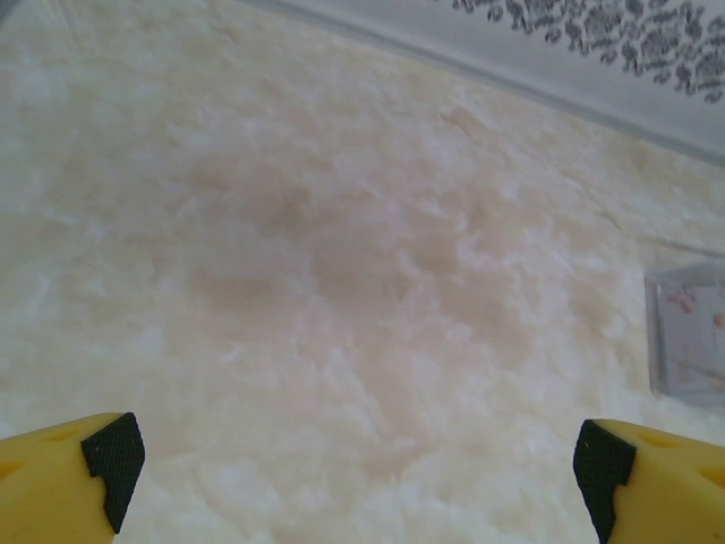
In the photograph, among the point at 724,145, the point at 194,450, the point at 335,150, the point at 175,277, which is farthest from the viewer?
the point at 724,145

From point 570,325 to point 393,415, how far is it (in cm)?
15.9

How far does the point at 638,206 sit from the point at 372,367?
305mm

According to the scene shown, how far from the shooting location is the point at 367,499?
0.254 m

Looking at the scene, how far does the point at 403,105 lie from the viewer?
0.388m

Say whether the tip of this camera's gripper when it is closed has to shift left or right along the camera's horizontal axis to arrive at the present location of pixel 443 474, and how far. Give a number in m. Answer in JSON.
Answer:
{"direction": "right", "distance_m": 0.053}

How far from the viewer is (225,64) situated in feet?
1.180

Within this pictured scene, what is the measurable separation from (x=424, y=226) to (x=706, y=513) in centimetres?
28.9

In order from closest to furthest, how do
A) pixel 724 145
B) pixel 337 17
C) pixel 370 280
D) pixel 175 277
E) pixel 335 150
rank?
pixel 175 277 → pixel 370 280 → pixel 335 150 → pixel 337 17 → pixel 724 145

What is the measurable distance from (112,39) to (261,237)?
205 millimetres

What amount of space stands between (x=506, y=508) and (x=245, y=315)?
0.200m

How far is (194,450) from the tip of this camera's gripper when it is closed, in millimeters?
185

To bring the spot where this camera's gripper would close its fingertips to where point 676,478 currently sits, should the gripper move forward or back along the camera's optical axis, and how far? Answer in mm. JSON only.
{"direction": "back", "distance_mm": 27}

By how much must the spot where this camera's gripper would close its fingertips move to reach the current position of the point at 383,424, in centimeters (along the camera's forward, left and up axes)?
(18.0, -1.7, -5.7)

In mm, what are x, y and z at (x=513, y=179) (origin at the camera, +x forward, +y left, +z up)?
(384, -137, 83)

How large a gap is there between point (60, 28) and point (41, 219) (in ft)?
0.548

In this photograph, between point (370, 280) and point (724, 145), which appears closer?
point (370, 280)

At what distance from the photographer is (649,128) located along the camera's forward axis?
0.462 meters

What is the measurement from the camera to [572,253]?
1.200 feet

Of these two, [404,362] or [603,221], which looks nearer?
[404,362]

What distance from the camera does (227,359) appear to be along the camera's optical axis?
26.7 centimetres

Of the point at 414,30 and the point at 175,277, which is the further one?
the point at 414,30

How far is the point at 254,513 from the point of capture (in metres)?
0.238

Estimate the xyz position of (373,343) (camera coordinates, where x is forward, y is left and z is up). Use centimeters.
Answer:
(29.3, -1.2, -4.5)

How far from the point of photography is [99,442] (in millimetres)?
80

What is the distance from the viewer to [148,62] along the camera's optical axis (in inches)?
13.49

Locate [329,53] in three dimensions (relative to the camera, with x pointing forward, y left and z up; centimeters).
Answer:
(39.2, 2.3, 19.6)
